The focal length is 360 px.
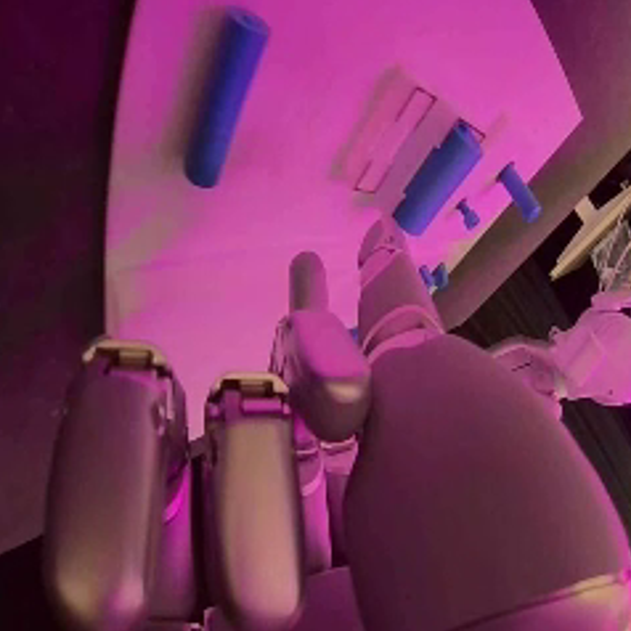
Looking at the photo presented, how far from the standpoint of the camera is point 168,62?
100mm

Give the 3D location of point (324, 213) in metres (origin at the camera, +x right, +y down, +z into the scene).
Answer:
(0.005, -0.047, 0.206)

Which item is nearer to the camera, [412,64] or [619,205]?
[412,64]

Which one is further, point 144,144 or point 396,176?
point 396,176

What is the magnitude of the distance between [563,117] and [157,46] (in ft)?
1.11

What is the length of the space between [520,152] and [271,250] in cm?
23.1

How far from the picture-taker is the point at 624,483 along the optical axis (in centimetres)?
169.9

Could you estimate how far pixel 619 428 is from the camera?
6.509 feet

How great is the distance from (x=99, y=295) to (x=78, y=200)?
0.160 feet

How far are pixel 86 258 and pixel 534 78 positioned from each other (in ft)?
0.91

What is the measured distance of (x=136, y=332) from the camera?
0.19 metres

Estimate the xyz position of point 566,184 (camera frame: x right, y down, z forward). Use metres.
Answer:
(0.369, -0.170, 0.438)

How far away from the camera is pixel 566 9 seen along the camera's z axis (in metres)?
0.16

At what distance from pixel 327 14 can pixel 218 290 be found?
0.431 ft

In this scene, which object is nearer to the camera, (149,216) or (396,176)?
(149,216)

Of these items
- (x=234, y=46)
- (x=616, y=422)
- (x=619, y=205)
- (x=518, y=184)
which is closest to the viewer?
(x=234, y=46)

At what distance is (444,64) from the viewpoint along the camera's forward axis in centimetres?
15.7

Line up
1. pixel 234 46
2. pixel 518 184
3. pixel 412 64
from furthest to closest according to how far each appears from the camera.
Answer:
pixel 518 184 → pixel 412 64 → pixel 234 46

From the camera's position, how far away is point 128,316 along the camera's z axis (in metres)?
0.18

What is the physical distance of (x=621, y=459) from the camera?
1.81 metres

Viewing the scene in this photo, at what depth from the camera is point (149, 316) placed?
0.610 feet

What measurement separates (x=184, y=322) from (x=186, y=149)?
99 mm

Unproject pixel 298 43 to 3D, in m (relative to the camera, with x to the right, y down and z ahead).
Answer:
(-0.009, -0.079, 0.118)
